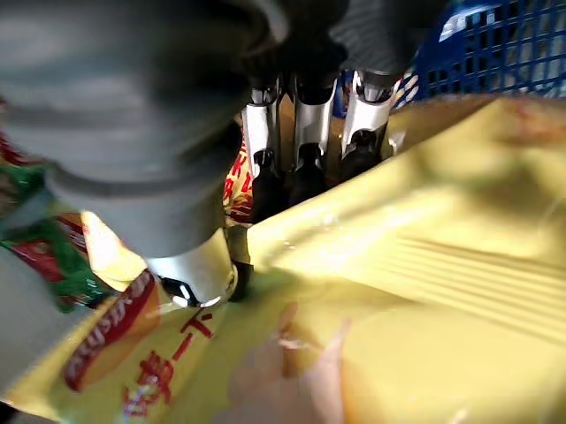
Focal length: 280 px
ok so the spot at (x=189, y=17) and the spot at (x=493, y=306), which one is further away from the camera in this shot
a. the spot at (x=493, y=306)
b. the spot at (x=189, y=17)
a

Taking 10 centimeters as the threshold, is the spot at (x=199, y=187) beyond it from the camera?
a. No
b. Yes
a

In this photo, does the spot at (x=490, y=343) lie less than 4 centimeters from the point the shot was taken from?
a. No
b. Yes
a

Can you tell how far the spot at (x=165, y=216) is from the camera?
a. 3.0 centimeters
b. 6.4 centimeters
b

